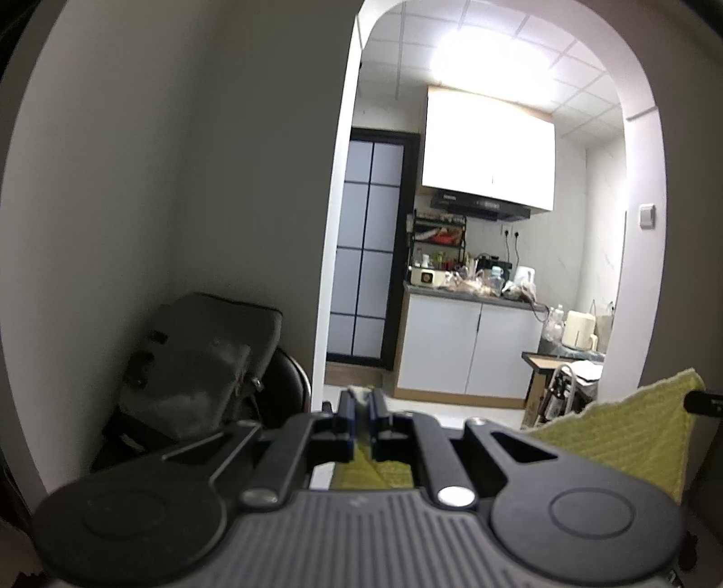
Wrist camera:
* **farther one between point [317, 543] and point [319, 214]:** Point [319, 214].
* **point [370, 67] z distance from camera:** 1813 millimeters.
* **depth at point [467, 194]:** 2071 millimeters.
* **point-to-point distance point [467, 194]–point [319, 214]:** 1575 millimeters.
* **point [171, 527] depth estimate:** 45 millimeters.
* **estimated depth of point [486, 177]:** 2022 millimeters.
